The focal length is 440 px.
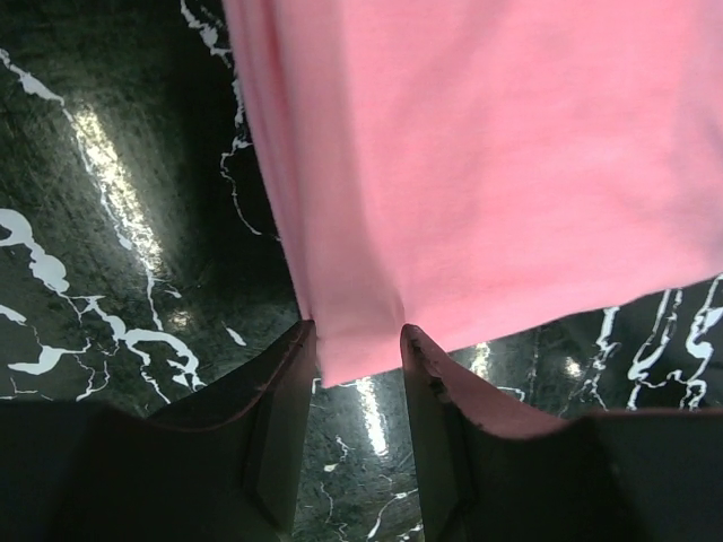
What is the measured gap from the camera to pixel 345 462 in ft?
0.712

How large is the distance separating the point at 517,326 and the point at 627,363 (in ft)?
0.413

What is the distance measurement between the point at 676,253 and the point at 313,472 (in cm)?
18.4

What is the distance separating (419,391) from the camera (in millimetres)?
110

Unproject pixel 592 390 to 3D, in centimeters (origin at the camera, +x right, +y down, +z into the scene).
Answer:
(13.3, 6.7, 25.3)

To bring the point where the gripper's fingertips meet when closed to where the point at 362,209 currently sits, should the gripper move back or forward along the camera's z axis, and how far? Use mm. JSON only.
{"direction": "back", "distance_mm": 22}

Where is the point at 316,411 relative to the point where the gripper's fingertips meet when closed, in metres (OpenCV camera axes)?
(-0.018, 0.041, 0.044)

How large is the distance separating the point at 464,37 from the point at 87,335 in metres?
0.144

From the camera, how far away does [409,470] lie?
237 mm

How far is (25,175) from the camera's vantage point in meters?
0.115

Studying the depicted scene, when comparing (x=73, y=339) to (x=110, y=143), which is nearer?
(x=110, y=143)

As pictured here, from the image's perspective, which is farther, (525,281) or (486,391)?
(525,281)

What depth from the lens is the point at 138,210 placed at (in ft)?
0.421

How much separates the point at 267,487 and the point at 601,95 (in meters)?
0.134

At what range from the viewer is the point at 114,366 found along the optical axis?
0.152 meters

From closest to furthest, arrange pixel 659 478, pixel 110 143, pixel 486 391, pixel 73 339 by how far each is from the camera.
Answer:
pixel 659 478 → pixel 486 391 → pixel 110 143 → pixel 73 339

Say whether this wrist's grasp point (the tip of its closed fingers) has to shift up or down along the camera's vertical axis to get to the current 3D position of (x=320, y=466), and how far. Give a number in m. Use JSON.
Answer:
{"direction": "down", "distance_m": 0.074}

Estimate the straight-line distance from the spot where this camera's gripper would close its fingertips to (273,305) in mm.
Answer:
33

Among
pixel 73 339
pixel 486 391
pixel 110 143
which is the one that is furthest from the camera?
pixel 73 339

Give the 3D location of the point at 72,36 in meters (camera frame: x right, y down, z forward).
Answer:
(-0.069, -0.057, 0.104)

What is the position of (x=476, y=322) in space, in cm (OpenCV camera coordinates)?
(4.1, 1.7, 16.1)

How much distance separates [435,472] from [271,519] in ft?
0.108

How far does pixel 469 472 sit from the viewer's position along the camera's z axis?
0.207 feet

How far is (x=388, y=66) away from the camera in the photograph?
4.31 inches

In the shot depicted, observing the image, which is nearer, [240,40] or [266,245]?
[240,40]

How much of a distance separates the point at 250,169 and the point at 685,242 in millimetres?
161

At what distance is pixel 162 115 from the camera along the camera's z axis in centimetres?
11.8
